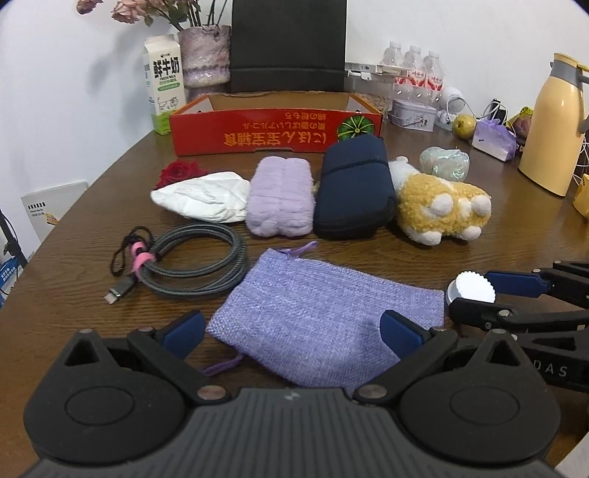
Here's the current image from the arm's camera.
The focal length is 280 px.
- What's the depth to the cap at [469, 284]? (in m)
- The depth is 0.173 m.
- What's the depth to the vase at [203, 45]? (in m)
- The depth is 0.451 m.
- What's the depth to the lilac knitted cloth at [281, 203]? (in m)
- The depth is 0.218 m.
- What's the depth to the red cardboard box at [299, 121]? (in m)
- The depth is 0.372 m.
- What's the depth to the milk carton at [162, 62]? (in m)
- The depth is 0.431 m.
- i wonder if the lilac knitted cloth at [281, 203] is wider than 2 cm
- Yes
